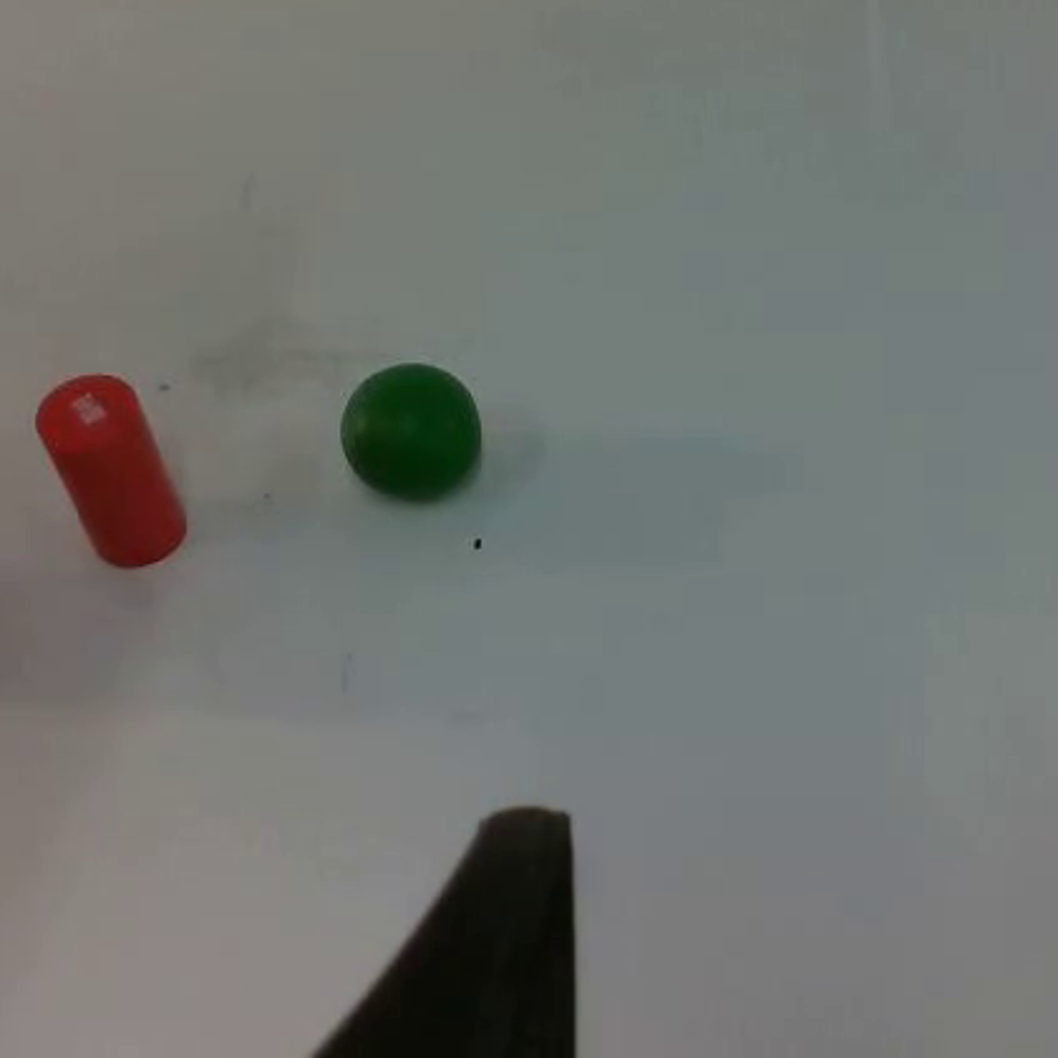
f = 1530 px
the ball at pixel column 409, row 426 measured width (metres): 0.04
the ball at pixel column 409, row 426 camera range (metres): 0.47
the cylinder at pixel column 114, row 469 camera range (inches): 18
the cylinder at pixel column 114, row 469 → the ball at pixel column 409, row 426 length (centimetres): 9
